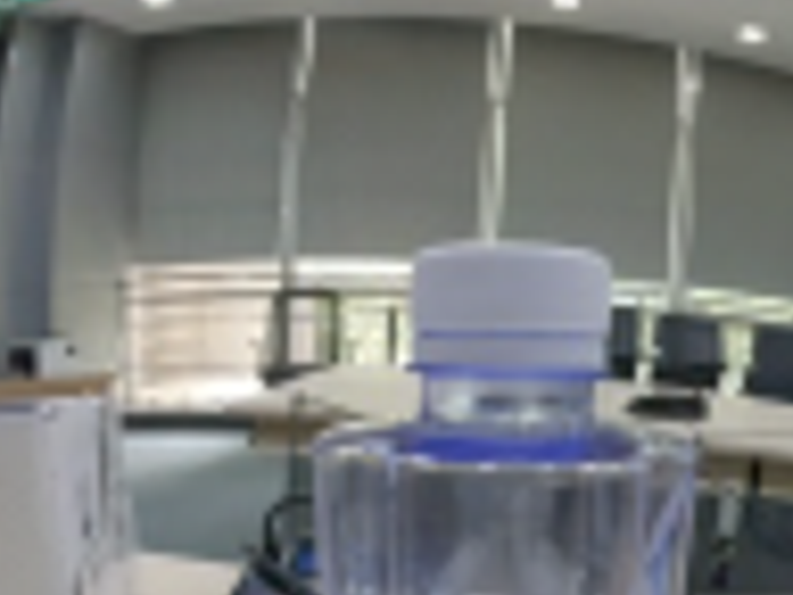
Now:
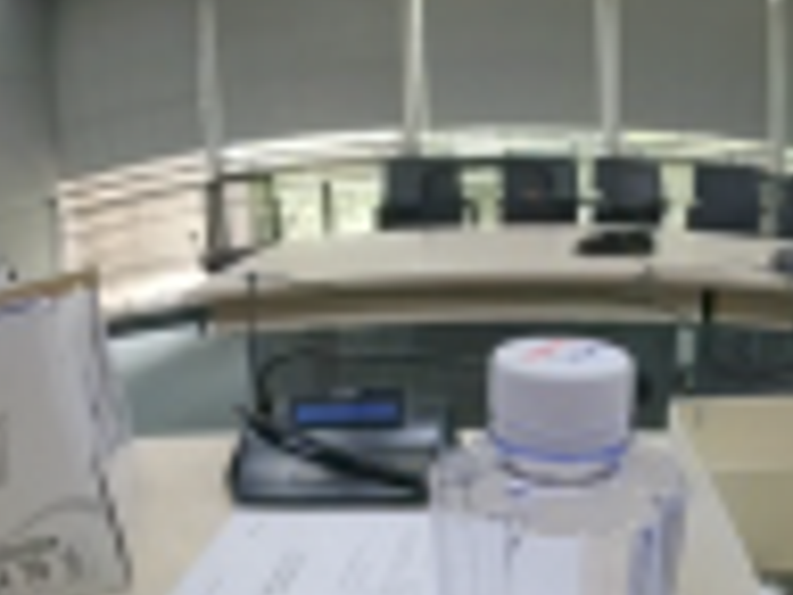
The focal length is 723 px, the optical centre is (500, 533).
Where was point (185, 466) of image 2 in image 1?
[186, 593]
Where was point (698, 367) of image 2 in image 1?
[738, 539]
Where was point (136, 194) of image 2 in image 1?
[205, 291]
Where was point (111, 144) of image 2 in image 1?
[187, 237]
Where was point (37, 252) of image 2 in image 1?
[100, 332]
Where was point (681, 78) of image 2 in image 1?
[749, 236]
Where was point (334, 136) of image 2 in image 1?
[405, 264]
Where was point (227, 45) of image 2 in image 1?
[310, 155]
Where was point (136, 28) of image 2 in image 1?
[223, 122]
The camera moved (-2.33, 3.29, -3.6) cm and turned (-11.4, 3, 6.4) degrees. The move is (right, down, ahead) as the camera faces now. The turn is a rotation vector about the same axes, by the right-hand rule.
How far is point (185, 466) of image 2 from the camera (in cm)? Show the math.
Same point in image 1: (186, 593)
Lens distortion: too large to triangulate
Estimated depth ~ 68.3 cm
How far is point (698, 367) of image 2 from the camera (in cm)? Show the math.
Same point in image 1: (738, 539)
Lens distortion: too large to triangulate
Estimated depth ~ 189.7 cm
